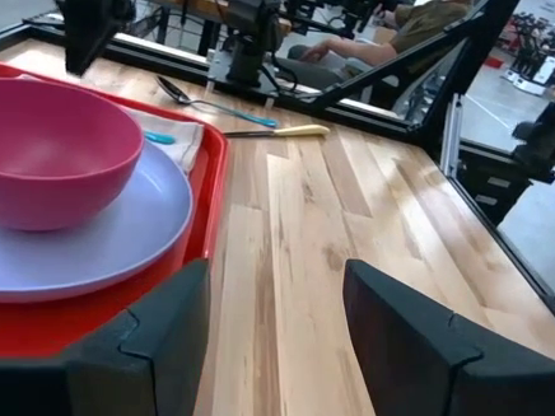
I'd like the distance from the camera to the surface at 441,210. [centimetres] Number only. 59.7
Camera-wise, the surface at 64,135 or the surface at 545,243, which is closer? surface at 64,135
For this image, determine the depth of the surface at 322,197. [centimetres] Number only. 51.8
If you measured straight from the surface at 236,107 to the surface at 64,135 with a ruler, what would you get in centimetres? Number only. 37.3
